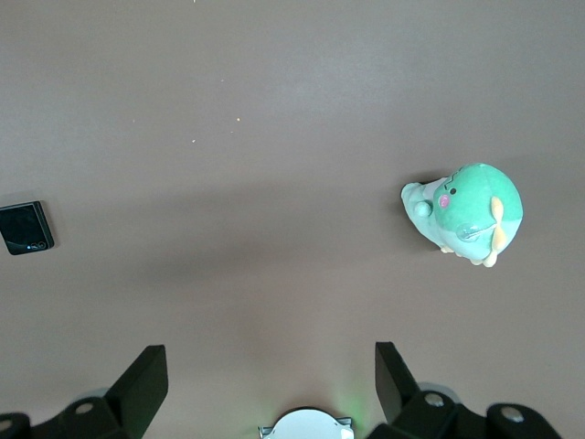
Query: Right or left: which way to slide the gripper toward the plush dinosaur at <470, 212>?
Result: right
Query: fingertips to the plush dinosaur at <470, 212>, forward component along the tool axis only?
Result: roughly 10.6 inches
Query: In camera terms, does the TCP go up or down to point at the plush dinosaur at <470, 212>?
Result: up
